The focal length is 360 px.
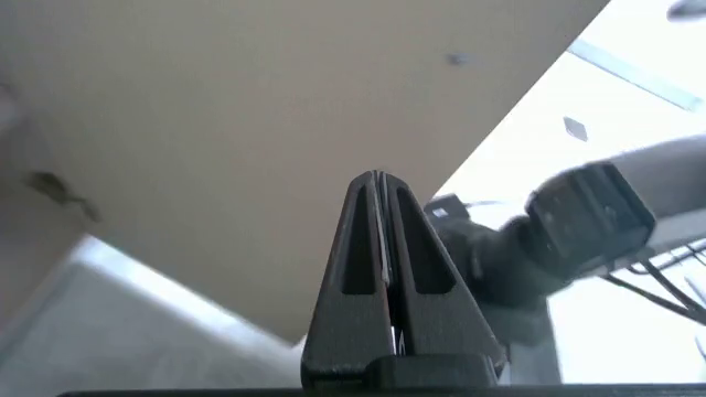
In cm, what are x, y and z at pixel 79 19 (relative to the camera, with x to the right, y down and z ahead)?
(-24.9, -16.8, 32.7)

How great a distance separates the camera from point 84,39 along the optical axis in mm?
341

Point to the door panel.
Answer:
(244, 132)

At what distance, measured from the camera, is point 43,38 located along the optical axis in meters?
0.354

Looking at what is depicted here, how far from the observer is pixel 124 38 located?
32.7 cm

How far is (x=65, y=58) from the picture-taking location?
0.363m

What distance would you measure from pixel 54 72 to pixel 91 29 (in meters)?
0.092

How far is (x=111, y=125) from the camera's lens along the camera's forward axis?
0.410m

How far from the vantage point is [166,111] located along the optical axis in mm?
373

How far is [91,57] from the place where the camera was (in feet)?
1.156

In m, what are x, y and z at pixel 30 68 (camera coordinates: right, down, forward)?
(-0.348, -0.145, 0.386)

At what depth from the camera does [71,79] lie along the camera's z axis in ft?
1.250
